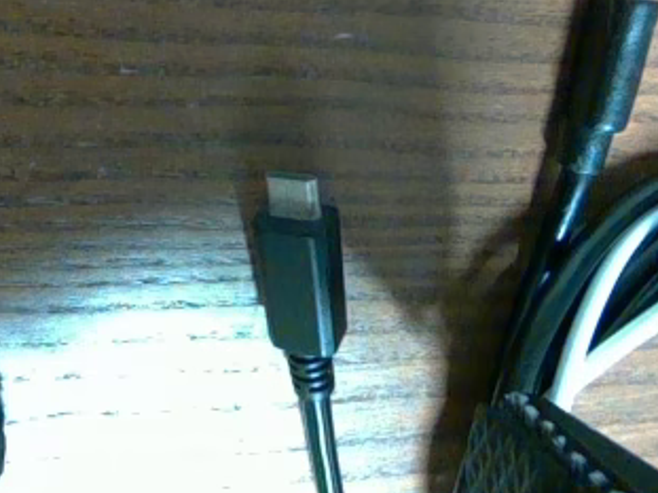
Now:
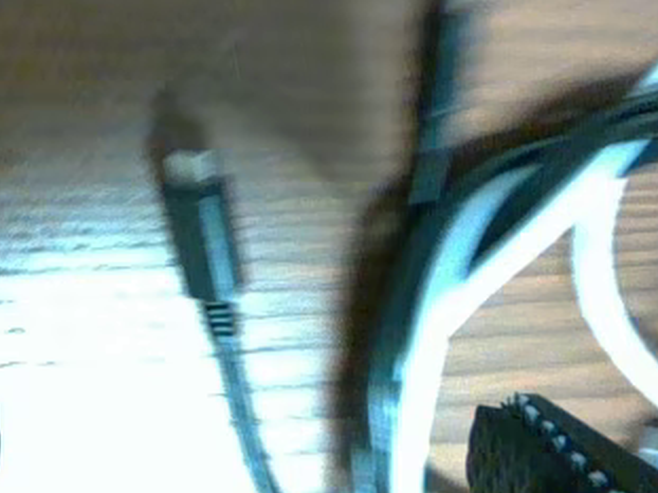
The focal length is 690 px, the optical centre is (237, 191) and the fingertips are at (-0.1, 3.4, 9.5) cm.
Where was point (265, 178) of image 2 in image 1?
[373, 202]
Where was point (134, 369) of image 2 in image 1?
[203, 421]
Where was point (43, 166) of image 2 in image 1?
[109, 185]
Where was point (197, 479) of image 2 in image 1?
out of view
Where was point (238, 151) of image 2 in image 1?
[341, 169]
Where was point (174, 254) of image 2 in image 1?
[258, 292]
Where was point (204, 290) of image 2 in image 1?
[296, 340]
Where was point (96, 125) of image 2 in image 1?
[175, 137]
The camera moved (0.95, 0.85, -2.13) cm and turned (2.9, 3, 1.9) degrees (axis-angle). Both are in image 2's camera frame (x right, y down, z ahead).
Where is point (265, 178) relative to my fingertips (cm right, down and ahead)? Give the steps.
Match in image 1: (373, 202)
Lens distortion: small
Without the rotation = (373, 202) rotated by (-2.9, -3, -1.9) degrees = (337, 233)
Parallax in x = 337 − 265 = 72 px
Pixels from centre = 337 − 237 = 100 px
Depth = (focal length × move right − pixels from centre × move ahead) / parallax = (690 × 0.95 − 100 × (-2.13)) / 72 = (655.5 − (-213)) / 72 = 868.5 / 72 = 12.1 cm
Right of the camera = (x − centre x) × depth / focal length = (265 − 237) × 12.1 / 690 = 0.5 cm
Down from the camera = (y − centre y) × depth / focal length = (178 − 191) × 12.1 / 690 = -0.2 cm
From the fingertips = (right, down, depth) − fingertips = (0.5, -0.2, 12.1) − (-0.1, 3.4, 9.5) = (0.6, -3.6, 2.6) cm
Would the fingertips close on that exact spot? no
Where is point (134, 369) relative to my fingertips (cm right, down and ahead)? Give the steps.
Match in image 1: (203, 421)
Lens distortion: small
Without the rotation = (203, 421) rotated by (-2.9, -3, -1.9) degrees = (174, 463)
Parallax in y = 463 − 369 = 94 px
Pixels from centre = 463 − 191 = 272 px
Depth = (focal length × move down − pixels from centre × move ahead) / parallax = (690 × 0.85 − 272 × (-2.13)) / 94 = (586.5 − (-579.36)) / 94 = 1165.86 / 94 = 12.4 cm
Right of the camera = (x − centre x) × depth / focal length = (134 − 237) × 12.4 / 690 = -1.9 cm
Down from the camera = (y − centre y) × depth / focal length = (369 − 191) × 12.4 / 690 = 3.2 cm
From the fingertips = (right, down, depth) − fingertips = (-1.9, 3.2, 12.4) − (-0.1, 3.4, 9.5) = (-1.8, -0.2, 2.9) cm
Would the fingertips close on that exact spot? no
